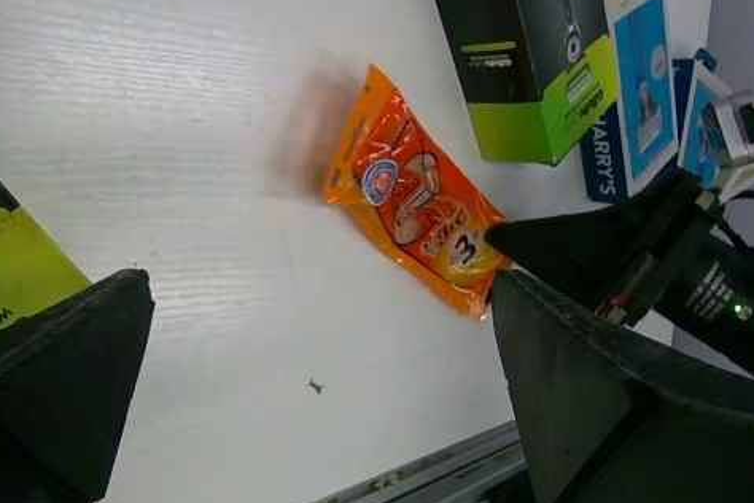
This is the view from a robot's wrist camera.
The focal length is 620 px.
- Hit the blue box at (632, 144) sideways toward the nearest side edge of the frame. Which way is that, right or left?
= right
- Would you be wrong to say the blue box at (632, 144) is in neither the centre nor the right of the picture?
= yes
